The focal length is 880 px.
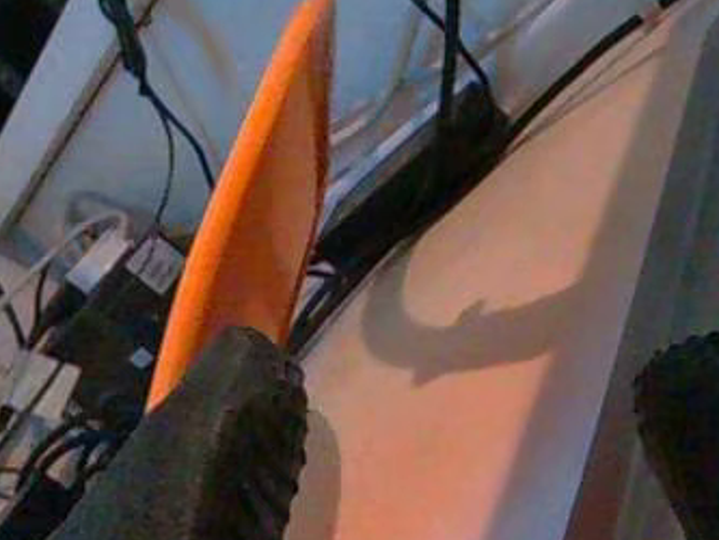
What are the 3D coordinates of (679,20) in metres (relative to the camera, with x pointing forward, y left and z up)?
(0.385, -0.144, 0.112)

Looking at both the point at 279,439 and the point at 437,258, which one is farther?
the point at 437,258

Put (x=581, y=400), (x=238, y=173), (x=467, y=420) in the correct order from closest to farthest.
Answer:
1. (x=238, y=173)
2. (x=581, y=400)
3. (x=467, y=420)

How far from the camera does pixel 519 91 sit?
1.527 ft

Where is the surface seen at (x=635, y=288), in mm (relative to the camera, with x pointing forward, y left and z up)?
(257, -84, -6)

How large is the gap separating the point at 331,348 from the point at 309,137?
0.977 ft

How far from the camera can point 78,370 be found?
64.7 cm

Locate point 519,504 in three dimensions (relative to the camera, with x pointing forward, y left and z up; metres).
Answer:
(0.230, -0.043, -0.064)

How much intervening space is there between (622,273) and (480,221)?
0.152 m

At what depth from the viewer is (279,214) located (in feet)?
0.560

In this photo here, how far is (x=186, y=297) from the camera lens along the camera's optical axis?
0.449 ft

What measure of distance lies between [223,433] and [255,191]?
0.083 meters

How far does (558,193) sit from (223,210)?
247 millimetres

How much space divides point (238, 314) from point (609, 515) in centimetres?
9.9

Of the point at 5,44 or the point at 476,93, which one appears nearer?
the point at 476,93

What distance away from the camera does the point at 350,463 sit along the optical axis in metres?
0.343

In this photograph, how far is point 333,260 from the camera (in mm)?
536

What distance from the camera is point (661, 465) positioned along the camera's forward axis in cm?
9.6

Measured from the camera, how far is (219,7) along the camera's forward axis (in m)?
0.534

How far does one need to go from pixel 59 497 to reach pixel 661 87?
0.400m

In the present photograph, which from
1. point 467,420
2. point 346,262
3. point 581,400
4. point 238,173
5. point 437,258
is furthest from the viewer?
point 346,262

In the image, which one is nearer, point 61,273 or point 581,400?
point 581,400

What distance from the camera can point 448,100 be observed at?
0.438 meters
